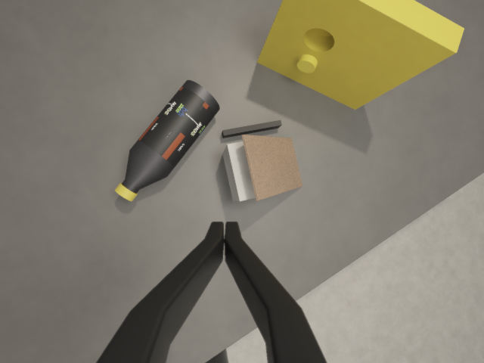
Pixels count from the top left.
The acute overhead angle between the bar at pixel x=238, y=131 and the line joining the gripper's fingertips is 12°.
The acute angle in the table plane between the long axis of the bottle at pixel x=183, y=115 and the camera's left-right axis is 54°.
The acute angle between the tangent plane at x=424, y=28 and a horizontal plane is 0°.
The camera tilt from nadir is 10°.
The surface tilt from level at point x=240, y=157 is 0°.
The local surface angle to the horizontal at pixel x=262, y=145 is 45°.
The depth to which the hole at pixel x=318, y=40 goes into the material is 1 in.
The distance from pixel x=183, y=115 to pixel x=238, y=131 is 4 in.
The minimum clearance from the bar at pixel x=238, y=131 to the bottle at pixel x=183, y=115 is 1 in.
